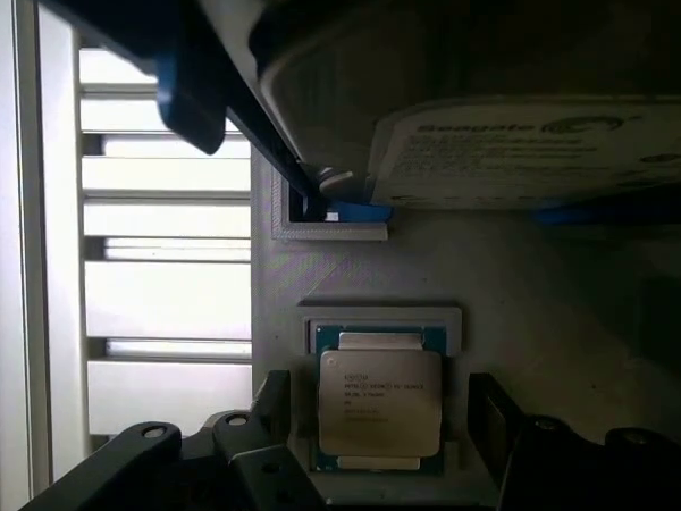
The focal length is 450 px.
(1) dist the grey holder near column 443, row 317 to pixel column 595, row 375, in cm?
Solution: 6.4 centimeters
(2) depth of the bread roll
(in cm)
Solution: The camera can't see the bread roll from here.
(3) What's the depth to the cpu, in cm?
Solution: 15.3 centimeters
